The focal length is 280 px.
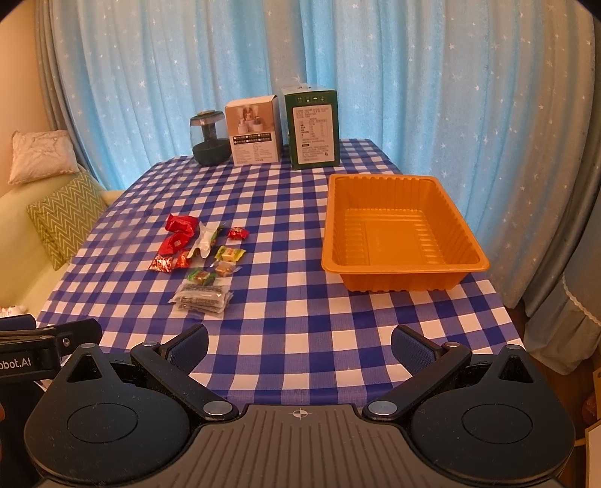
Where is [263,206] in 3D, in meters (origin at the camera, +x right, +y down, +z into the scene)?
(-0.076, -0.113, 0.586)

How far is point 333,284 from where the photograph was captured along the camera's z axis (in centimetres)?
39.9

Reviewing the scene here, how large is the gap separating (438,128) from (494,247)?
0.68 m

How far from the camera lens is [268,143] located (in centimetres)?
74.6

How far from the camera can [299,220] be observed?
535mm

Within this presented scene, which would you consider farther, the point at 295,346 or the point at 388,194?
the point at 388,194

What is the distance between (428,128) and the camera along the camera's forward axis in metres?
0.86

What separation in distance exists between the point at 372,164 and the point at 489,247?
0.87m

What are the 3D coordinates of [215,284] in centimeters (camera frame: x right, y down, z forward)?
(-12.8, 3.7, 41.9)

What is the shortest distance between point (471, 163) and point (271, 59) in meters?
0.80

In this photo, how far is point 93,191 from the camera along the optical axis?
1185 mm

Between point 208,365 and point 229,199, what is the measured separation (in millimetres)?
409

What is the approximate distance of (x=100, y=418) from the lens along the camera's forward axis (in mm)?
44

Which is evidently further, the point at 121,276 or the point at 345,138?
the point at 345,138

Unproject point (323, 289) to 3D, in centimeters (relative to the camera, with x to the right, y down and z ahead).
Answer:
(3.4, 4.1, 39.3)

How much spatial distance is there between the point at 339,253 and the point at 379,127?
72.4 cm

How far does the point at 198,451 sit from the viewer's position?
42mm

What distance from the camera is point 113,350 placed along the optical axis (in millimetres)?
328

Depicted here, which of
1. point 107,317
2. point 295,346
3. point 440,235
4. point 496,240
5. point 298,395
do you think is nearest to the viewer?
point 298,395

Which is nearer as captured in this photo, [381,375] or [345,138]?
[381,375]

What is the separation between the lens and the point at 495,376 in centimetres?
6.0

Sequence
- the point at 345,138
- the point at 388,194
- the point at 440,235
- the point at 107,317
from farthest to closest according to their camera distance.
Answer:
the point at 345,138 → the point at 388,194 → the point at 440,235 → the point at 107,317

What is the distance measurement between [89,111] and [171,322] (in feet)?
4.89
